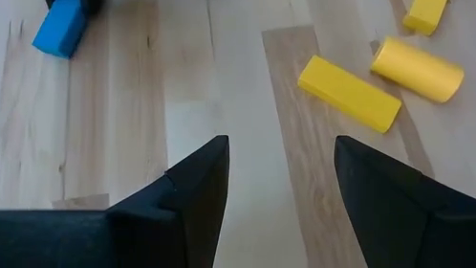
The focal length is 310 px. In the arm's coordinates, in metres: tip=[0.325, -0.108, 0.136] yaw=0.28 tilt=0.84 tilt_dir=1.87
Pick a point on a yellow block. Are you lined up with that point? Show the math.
Yellow block: pixel (324, 80)
Where the gripper would land, going straight down: (272, 207)
Error right in the image ≈ 0.041 m
Error up in the image ≈ 0.088 m
Image right, in the arm's axes = (cos(yaw), sin(yaw)) = (cos(0.28), sin(0.28)) = (0.961, 0.276)
Image up, in the arm's axes = (-sin(yaw), cos(yaw)) = (-0.276, 0.961)
Move = error right × image right + error up × image up = 0.041 × (0.961, 0.276) + 0.088 × (-0.276, 0.961) = (0.015, 0.096) m
Target = tip + move = (0.325, -0.108) + (0.015, 0.096) = (0.340, -0.012) m
Length of the move = √(0.015² + 0.096²) = 0.097 m
Lined up (within 0.02 m)? 0.097 ≥ 0.02, so no
